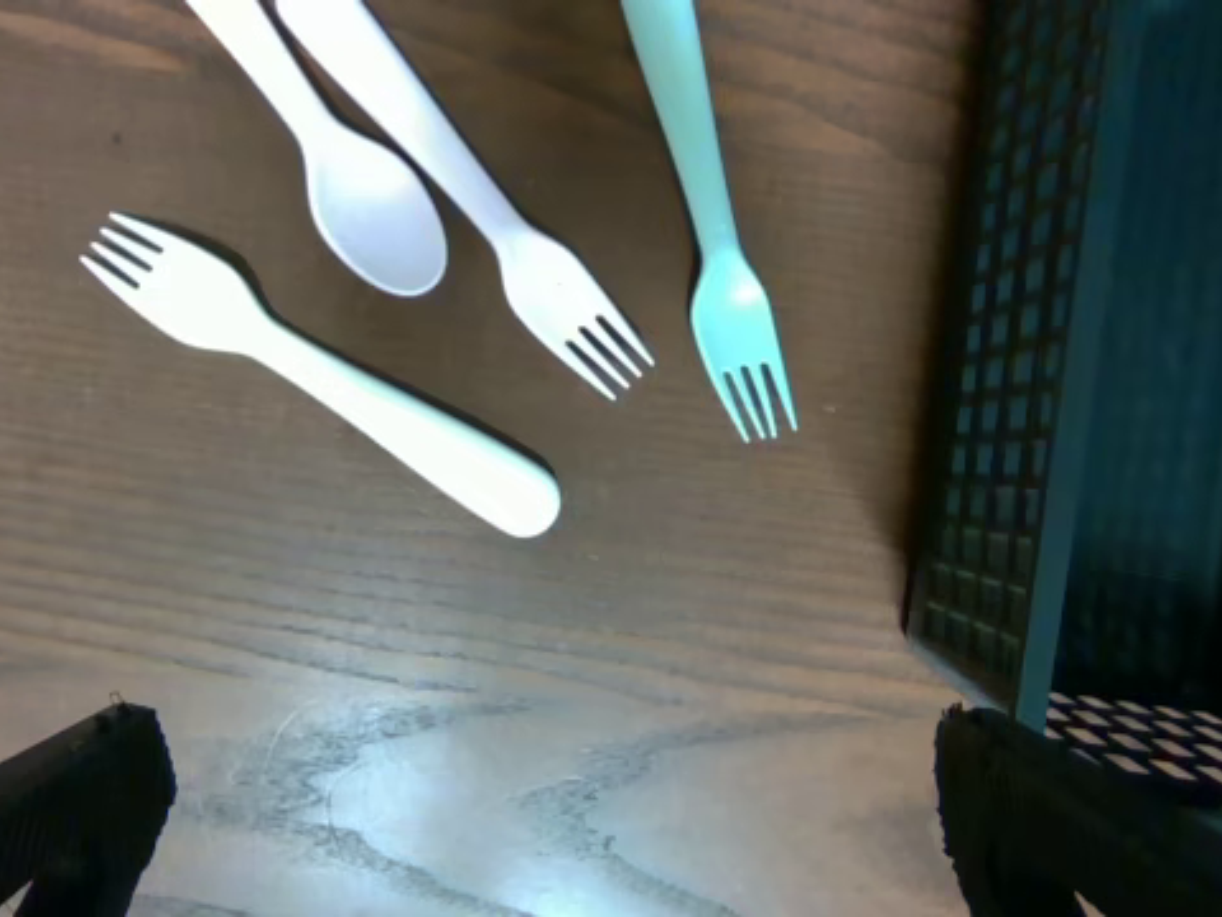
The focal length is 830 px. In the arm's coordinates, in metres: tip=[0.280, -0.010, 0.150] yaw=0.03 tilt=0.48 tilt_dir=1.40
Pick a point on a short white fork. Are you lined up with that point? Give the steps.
Short white fork: pixel (322, 373)
Where the gripper would land: (483, 578)
Offset right in the picture ≈ -0.049 m
Offset up in the picture ≈ 0.062 m
Picture right, in the arm's axes = (cos(yaw), sin(yaw)) = (cos(0.03), sin(0.03)) = (1.000, 0.030)
Picture up, in the arm's axes = (-sin(yaw), cos(yaw)) = (-0.030, 1.000)
Move = offset right * picture right + offset up * picture up = -0.049 * (1.000, 0.030) + 0.062 * (-0.030, 1.000) = (-0.051, 0.061) m
Target = tip + move = (0.280, -0.010) + (-0.051, 0.061) = (0.229, 0.051) m
Distance to move = sqrt((-0.051)^2 + 0.061^2) = 0.080 m
Lined up (within 0.02 m)? 0.080 >= 0.02, so no
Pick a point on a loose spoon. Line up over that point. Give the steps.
Loose spoon: pixel (372, 215)
Where the gripper would land: (483, 578)
Offset right in the picture ≈ -0.035 m
Offset up in the picture ≈ 0.109 m
Picture right, in the arm's axes = (cos(yaw), sin(yaw)) = (cos(0.03), sin(0.03)) = (1.000, 0.030)
Picture up, in the arm's axes = (-sin(yaw), cos(yaw)) = (-0.030, 1.000)
Move = offset right * picture right + offset up * picture up = -0.035 * (1.000, 0.030) + 0.109 * (-0.030, 1.000) = (-0.038, 0.108) m
Target = tip + move = (0.280, -0.010) + (-0.038, 0.108) = (0.242, 0.098) m
Distance to move = sqrt((-0.038)^2 + 0.108^2) = 0.114 m
Lined up before moving (within 0.02 m)? 0.114 >= 0.02, so no
